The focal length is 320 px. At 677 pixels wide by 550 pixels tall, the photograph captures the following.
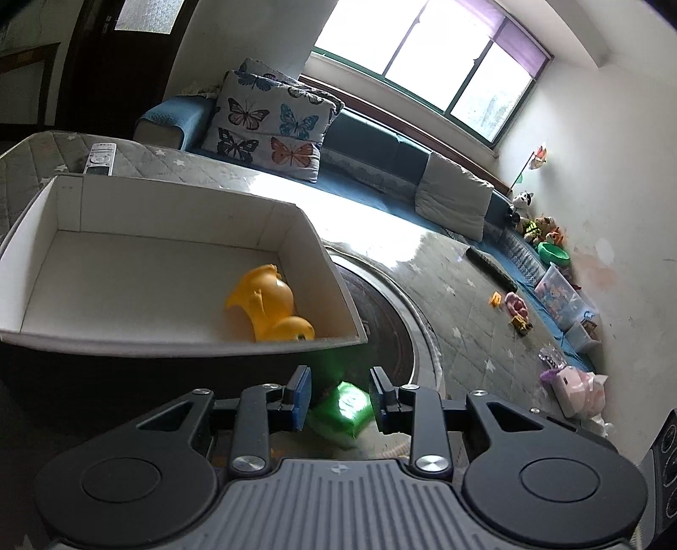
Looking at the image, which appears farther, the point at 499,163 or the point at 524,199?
the point at 499,163

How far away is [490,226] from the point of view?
2249 mm

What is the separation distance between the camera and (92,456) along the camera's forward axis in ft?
0.158

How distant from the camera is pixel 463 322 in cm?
47.6

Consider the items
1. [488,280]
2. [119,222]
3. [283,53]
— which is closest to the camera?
[119,222]

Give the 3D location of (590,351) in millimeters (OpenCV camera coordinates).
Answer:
(1674, 370, 1592)

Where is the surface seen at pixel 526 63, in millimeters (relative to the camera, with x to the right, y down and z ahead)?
(1839, -2307, 2051)

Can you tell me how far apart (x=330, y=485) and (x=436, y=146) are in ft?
8.545

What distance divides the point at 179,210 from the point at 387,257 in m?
0.335

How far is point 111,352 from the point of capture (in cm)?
13.3

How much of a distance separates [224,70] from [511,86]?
8.748 feet

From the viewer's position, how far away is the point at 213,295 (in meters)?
0.283

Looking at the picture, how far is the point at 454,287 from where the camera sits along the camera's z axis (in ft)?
1.820

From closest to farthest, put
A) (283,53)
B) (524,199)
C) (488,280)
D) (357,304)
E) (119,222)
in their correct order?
(119,222) → (357,304) → (488,280) → (283,53) → (524,199)

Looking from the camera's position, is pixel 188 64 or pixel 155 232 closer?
pixel 155 232

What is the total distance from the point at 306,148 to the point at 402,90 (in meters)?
1.491

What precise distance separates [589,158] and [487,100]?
1199 millimetres

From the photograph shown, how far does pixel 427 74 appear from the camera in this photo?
2211 mm

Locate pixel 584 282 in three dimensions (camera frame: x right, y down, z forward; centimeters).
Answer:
(173.8, -10.1, 174.4)

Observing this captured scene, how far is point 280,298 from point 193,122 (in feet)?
3.995

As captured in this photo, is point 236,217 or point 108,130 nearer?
point 236,217

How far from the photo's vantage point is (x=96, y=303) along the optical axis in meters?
0.209

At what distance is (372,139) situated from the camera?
5.811ft
